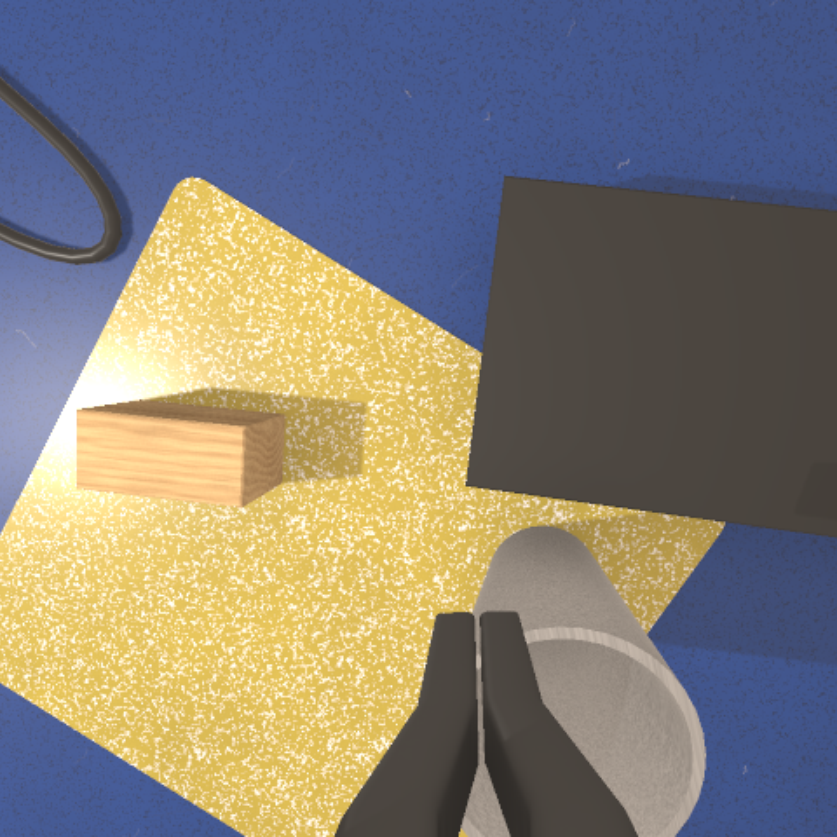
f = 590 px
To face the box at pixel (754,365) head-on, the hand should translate 9 cm to the right and 3 cm up.
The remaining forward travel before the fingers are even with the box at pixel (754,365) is 9 cm.
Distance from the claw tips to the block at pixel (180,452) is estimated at 16 cm.
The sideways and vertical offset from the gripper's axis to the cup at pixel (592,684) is 4 cm to the right and 9 cm down.
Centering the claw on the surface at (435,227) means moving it 1 cm to the left and 6 cm up.
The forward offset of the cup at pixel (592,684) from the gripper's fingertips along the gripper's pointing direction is 7 cm.
